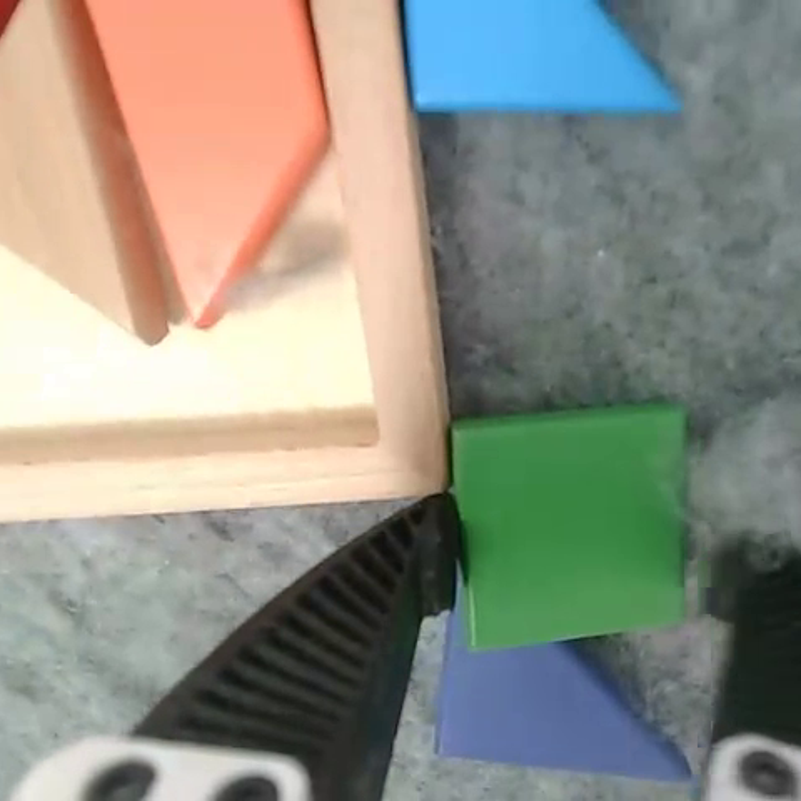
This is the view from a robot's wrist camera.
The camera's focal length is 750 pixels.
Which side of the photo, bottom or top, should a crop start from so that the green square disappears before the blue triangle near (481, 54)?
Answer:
Bottom.
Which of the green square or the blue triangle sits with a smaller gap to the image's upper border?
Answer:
The blue triangle.
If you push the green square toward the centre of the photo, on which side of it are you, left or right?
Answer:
Right.
